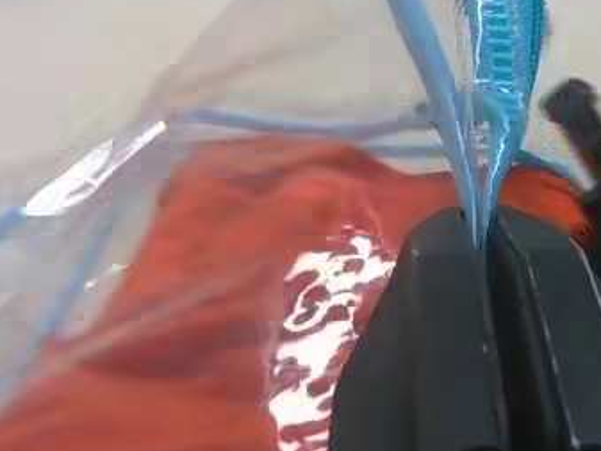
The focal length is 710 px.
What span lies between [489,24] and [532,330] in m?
0.055

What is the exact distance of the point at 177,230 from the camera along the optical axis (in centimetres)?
25.1

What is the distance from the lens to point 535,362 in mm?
63

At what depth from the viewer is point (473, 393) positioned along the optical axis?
60mm

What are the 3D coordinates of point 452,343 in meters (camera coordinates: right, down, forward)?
(0.014, 0.011, 0.064)

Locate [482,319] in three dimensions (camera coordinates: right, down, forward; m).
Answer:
(0.017, 0.009, 0.067)

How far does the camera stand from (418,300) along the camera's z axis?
0.069 meters

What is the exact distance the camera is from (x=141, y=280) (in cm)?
24.0

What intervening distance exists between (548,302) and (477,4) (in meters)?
0.056

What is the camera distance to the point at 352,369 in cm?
6.8

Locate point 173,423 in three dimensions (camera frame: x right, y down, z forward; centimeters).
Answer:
(-3.2, 5.1, 19.0)

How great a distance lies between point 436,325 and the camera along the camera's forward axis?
66mm

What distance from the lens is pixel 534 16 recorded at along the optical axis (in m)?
0.104

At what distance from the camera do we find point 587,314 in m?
0.066
